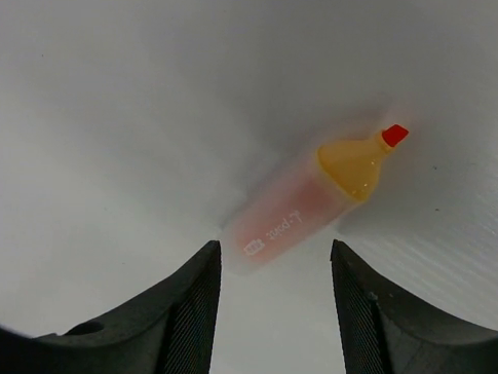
1. Quick one: lateral offset from the jaws to the salmon orange plastic marker? Use a full sentence.
The left-right offset of the salmon orange plastic marker with respect to the end effector is 0.020 metres to the right.
2. tcp to the salmon orange plastic marker along the approach axis, how far
Use a full sentence.
The gripper's remaining advance to be level with the salmon orange plastic marker is 0.005 metres.
